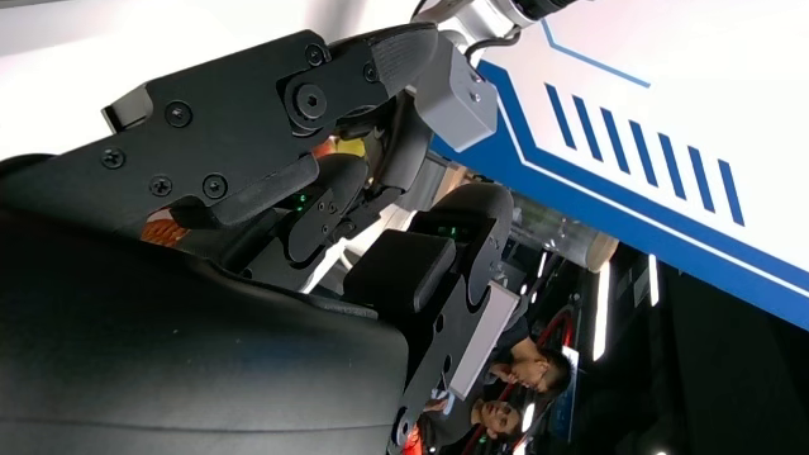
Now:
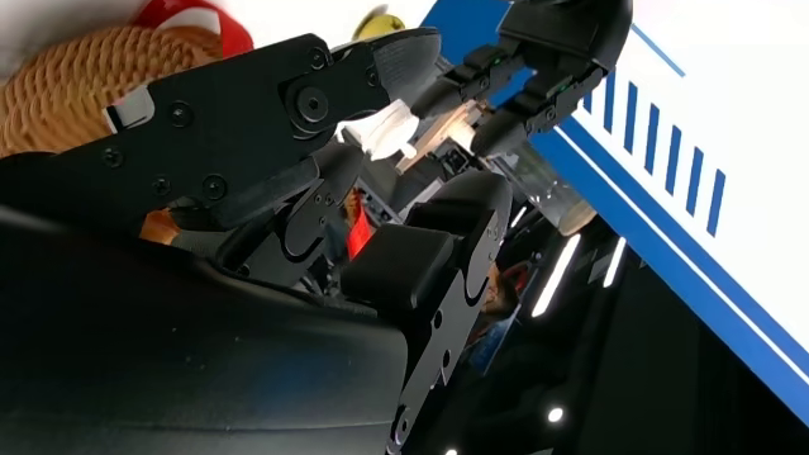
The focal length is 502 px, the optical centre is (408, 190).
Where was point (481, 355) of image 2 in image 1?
[559, 420]
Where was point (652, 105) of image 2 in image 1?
[631, 122]
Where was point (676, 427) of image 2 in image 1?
[792, 433]
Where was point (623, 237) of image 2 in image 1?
[651, 253]
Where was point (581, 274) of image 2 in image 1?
[625, 300]
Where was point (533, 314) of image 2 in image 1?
[594, 359]
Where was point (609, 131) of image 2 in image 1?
[600, 159]
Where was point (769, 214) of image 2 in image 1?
[787, 186]
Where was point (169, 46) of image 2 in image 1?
hidden
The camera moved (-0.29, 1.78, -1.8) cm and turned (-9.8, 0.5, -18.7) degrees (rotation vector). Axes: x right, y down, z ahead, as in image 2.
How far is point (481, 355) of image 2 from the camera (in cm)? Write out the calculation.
In image 1: (559, 420)
Lens distortion: small
Corrected for the turn = (559, 420) rotated by (9.8, -0.5, 18.7) degrees = (482, 356)
Disparity in x = 482 - 481 = 1 px, too small to triangulate
Depth ≈ 457.5 cm
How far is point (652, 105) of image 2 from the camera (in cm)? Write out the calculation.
In image 1: (631, 122)
Lens distortion: small
Corrected for the turn = (631, 122) rotated by (9.8, -0.5, 18.7) degrees = (656, 111)
Disparity in y = 111 - 105 = 6 px, too small to triangulate
Depth ≈ 111.9 cm
